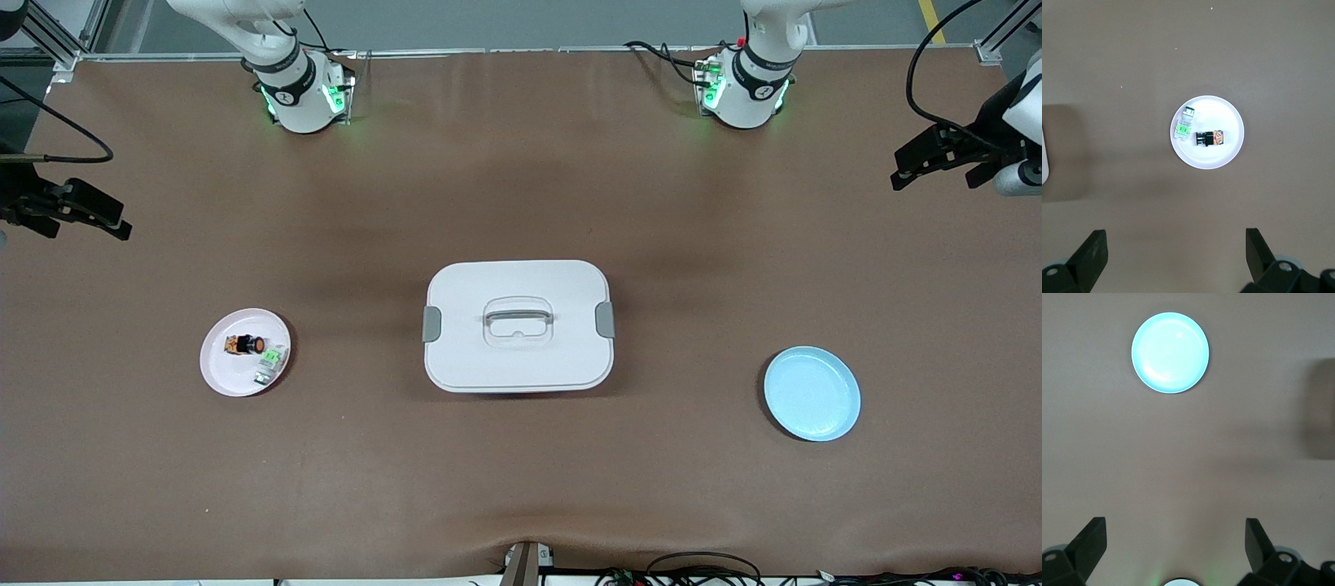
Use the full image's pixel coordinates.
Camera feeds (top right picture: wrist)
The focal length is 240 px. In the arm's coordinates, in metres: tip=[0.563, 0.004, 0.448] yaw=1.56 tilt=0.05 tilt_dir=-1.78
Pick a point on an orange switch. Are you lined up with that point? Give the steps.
Orange switch: at (1210, 138)
Going straight down, the gripper lands at: (1193, 151)
Error right in the picture ≈ 0.042 m
Error up in the picture ≈ 0.034 m
Picture right, in the arm's axes = (cos(yaw), sin(yaw)) = (cos(1.56), sin(1.56)) = (0.011, 1.000)
Picture up, in the arm's axes = (-sin(yaw), cos(yaw)) = (-1.000, 0.011)
Move = error right * picture right + error up * picture up = 0.042 * (0.011, 1.000) + 0.034 * (-1.000, 0.011) = (-0.034, 0.042) m
Target = tip + move = (0.563, 0.004) + (-0.034, 0.042) = (0.529, 0.046) m
Length of the move = sqrt((-0.034)^2 + 0.042^2) = 0.054 m
Lined up (within 0.02 m)? 0.054 >= 0.02, so no
